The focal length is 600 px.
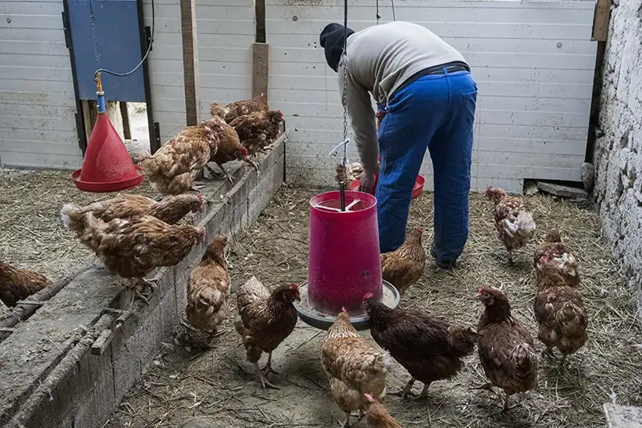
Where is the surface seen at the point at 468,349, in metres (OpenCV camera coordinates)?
(0.85, 0.77, 3.44)

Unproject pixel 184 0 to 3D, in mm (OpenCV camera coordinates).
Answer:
(-1181, -1849, 5211)

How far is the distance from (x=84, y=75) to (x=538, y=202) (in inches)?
234

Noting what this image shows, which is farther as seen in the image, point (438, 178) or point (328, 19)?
point (328, 19)

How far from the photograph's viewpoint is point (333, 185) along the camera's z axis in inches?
313

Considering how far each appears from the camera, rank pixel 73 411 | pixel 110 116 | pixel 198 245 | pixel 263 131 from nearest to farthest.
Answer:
pixel 73 411 → pixel 198 245 → pixel 263 131 → pixel 110 116

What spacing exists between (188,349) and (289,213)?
3.01m

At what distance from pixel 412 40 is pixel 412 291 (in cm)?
205

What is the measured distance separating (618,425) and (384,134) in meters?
2.50

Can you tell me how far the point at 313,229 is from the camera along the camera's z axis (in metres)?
3.68

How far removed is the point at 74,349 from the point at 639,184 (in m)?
4.52

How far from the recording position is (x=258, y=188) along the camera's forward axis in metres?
6.78

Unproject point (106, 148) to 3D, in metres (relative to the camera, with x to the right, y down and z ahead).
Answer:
(-1.30, -0.40, 3.66)

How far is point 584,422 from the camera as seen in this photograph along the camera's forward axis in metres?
3.52

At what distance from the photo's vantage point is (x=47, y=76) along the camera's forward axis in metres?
7.97

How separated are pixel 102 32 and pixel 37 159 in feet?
6.81

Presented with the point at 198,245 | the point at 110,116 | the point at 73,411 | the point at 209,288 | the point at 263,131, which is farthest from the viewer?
the point at 110,116

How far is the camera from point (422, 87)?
4379mm

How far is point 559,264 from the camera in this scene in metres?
4.56

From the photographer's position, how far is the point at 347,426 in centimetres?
346

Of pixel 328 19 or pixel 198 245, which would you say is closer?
pixel 198 245

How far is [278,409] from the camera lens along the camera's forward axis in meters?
3.66

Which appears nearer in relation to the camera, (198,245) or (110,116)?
(198,245)
